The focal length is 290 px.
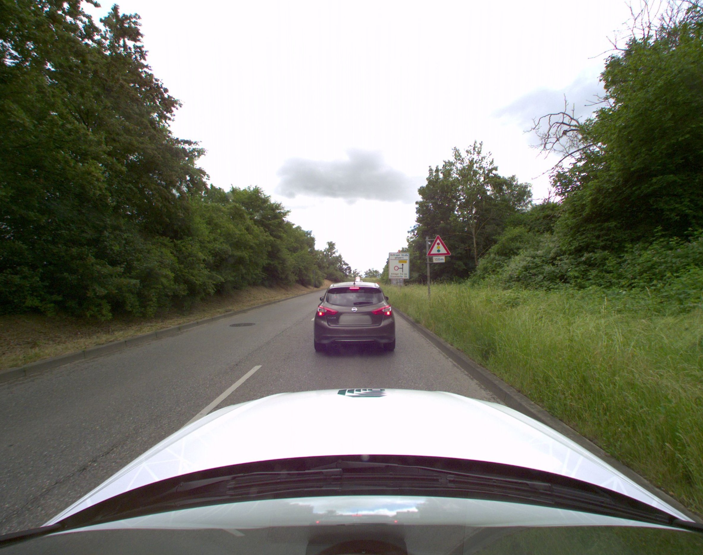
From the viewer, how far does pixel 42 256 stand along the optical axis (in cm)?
764

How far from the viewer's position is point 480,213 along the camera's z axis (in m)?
29.8

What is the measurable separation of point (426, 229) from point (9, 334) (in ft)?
97.1

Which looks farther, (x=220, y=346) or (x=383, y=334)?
(x=220, y=346)

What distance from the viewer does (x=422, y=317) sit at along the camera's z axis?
9022 mm

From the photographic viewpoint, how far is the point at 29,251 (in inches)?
290

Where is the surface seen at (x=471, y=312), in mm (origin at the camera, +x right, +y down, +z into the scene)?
(2471, 704, 5885)

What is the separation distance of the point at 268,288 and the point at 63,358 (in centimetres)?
2122

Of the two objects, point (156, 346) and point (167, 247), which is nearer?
point (156, 346)

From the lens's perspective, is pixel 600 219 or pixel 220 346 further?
pixel 600 219

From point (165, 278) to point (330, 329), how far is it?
7907 millimetres

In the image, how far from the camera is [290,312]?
13982 mm

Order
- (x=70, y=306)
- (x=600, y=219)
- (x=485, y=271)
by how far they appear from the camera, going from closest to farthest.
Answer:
(x=70, y=306), (x=600, y=219), (x=485, y=271)

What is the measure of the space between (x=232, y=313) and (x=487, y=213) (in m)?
27.2

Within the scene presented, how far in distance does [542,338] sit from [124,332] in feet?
30.4

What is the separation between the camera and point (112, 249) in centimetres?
893

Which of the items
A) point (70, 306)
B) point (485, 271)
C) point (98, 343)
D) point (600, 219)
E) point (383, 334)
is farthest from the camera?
point (485, 271)

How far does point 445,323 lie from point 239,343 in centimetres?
508

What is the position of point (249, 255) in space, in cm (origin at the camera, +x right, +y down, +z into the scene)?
(-571, -123, 1642)

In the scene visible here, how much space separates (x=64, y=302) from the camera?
827cm

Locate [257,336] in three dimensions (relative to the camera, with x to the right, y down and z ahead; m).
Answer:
(-2.57, 1.61, 8.01)

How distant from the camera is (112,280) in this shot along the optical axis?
342 inches

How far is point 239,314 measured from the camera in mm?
13066
